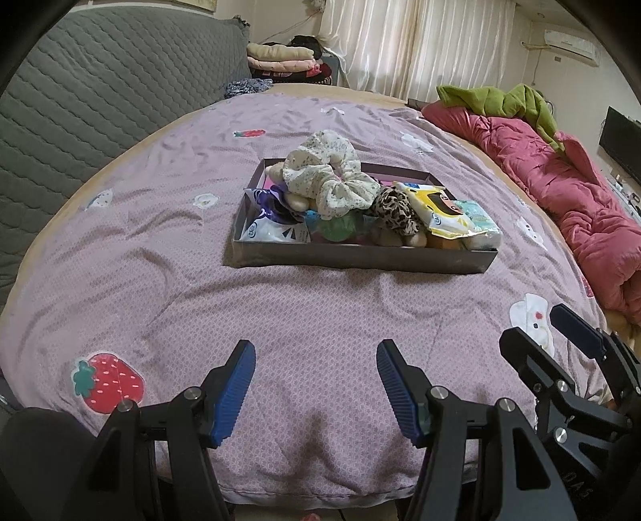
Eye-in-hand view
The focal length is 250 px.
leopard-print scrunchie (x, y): column 396, row 211
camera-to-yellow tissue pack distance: 232 mm
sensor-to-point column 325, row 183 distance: 201 mm
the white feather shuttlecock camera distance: White feather shuttlecock not visible
